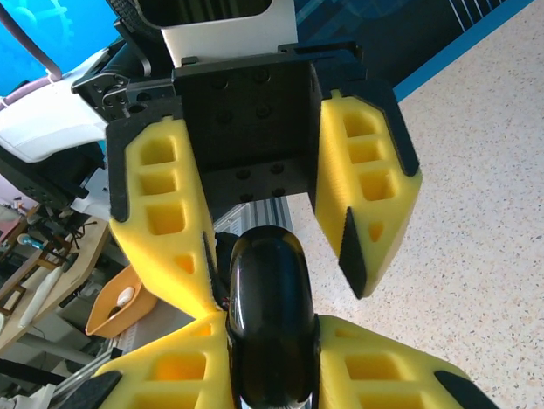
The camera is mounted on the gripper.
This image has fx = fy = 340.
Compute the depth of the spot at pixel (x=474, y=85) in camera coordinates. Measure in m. 0.563
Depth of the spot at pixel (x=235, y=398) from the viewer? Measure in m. 0.072
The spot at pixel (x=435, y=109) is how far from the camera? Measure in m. 0.592
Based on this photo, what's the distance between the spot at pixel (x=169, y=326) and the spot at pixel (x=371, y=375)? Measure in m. 0.770
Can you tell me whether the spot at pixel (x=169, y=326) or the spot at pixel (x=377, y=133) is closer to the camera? spot at pixel (x=377, y=133)
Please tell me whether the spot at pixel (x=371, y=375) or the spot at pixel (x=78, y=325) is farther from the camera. spot at pixel (x=78, y=325)
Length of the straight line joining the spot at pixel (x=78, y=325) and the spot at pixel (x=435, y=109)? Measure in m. 3.404
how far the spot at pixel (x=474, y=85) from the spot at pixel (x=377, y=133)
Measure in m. 0.567
